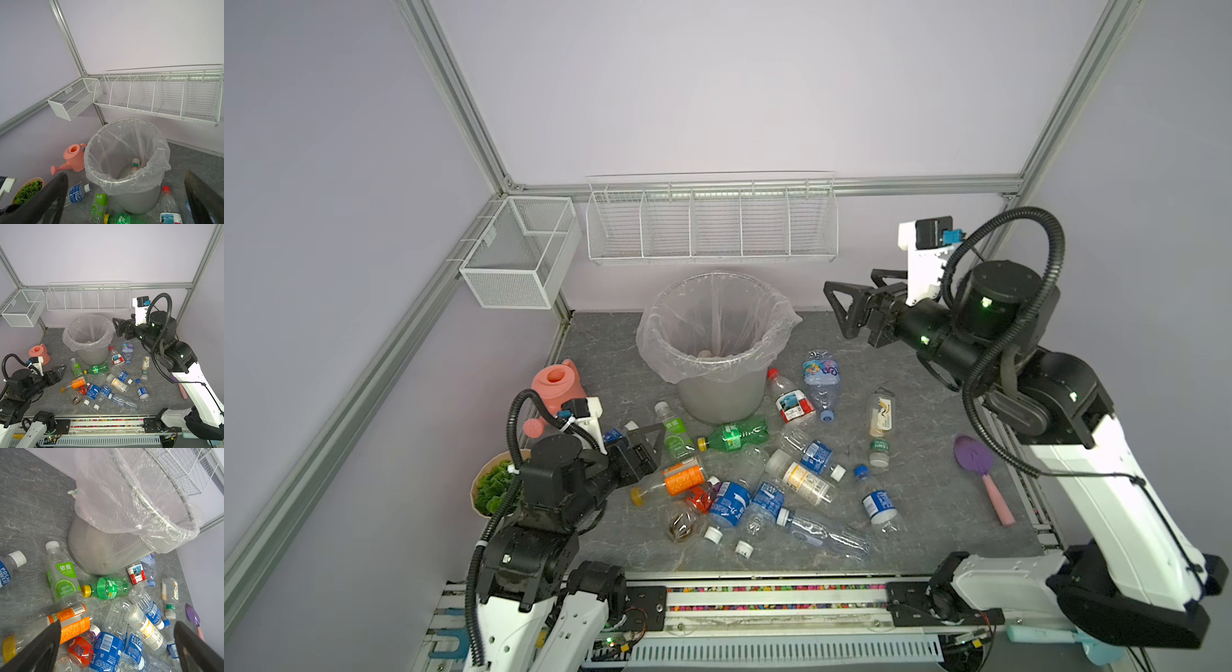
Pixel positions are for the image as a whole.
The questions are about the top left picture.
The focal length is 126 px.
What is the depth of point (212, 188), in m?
0.516
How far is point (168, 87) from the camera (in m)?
0.567
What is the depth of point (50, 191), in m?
0.077
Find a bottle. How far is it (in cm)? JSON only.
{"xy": [135, 163], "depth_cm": 60.7}
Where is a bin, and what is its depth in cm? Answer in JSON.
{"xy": [119, 182], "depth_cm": 34.0}
